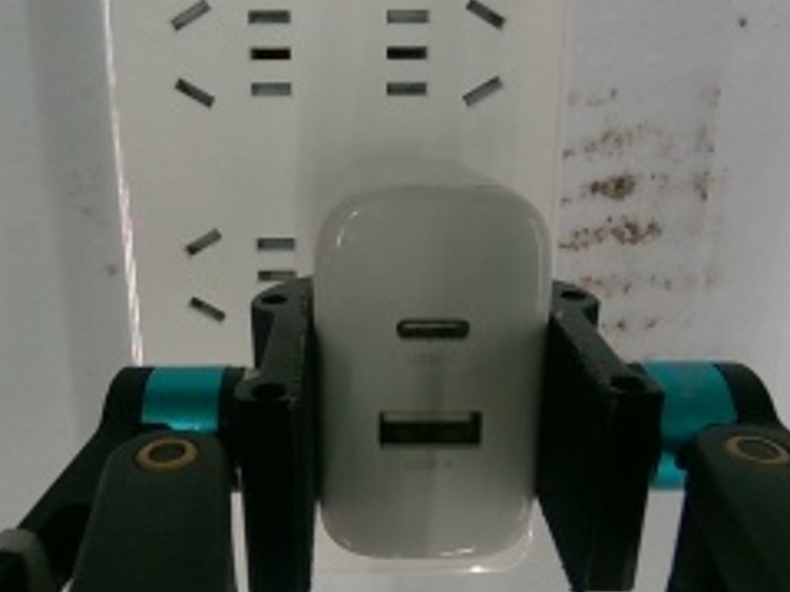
Question: What's the actual width across the white charger in centimeters? Number only.
Answer: 2.9

